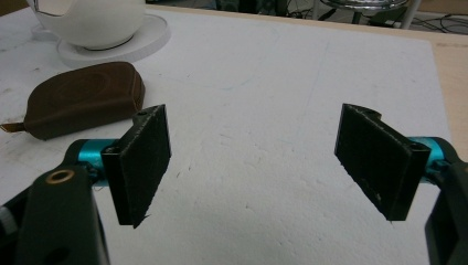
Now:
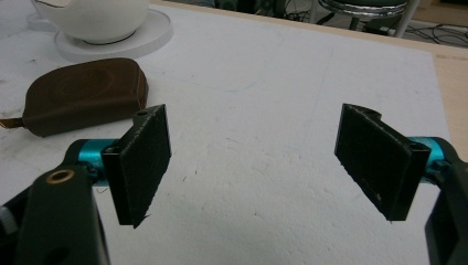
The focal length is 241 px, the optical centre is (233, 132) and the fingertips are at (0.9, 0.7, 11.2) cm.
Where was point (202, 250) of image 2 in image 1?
[194, 242]
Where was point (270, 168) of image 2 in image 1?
[263, 161]
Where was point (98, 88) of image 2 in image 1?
[95, 91]
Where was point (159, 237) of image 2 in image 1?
[153, 232]
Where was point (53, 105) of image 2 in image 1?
[52, 109]
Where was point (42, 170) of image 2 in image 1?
[43, 171]
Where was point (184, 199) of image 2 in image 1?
[178, 194]
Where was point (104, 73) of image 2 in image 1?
[101, 77]
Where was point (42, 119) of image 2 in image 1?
[42, 123]
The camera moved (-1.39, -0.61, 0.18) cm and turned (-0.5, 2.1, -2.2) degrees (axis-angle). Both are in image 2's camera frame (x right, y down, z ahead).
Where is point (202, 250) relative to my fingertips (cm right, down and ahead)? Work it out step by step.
Match in image 1: (194, 242)
Lens distortion: small
With the camera's turn undone = (194, 242) rotated by (0.5, -2.1, 2.2) degrees = (181, 238)
Disparity in x = 181 - 202 = -21 px
Pixels from centre = 181 - 233 = -52 px
Depth = (focal length * move right - pixels from centre * move ahead) / disparity = (241 * (-1.39) - (-52) * 0.18) / (-21) = (-334.99 - (-9.36)) / (-21) = -325.63 / (-21) = 15.5 cm
Right of the camera = (x - centre x) * depth / focal length = (202 - 233) * 15.5 / 241 = -2.0 cm
Down from the camera = (y - centre y) * depth / focal length = (250 - 132) * 15.5 / 241 = 7.6 cm
From the fingertips = (right, down, depth) - fingertips = (-2.0, 7.6, 15.5) - (0.9, 0.7, 11.2) = (-2.9, 6.9, 4.3) cm
Is that point where the fingertips would close? no
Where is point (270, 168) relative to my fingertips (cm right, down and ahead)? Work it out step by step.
Match in image 1: (263, 161)
Lens distortion: small
With the camera's turn undone = (263, 161) rotated by (0.5, -2.1, 2.2) degrees = (253, 160)
Disparity in x = 253 - 270 = -17 px
Pixels from centre = 253 - 233 = 20 px
Depth = (focal length * move right - pixels from centre * move ahead) / disparity = (241 * (-1.39) - 20 * 0.18) / (-17) = (-334.99 - 3.6) / (-17) = -338.59 / (-17) = 19.9 cm
Right of the camera = (x - centre x) * depth / focal length = (270 - 233) * 19.9 / 241 = 3.1 cm
Down from the camera = (y - centre y) * depth / focal length = (168 - 132) * 19.9 / 241 = 3.0 cm
From the fingertips = (right, down, depth) - fingertips = (3.1, 3.0, 19.9) - (0.9, 0.7, 11.2) = (2.2, 2.3, 8.7) cm
Is that point where the fingertips would close? no
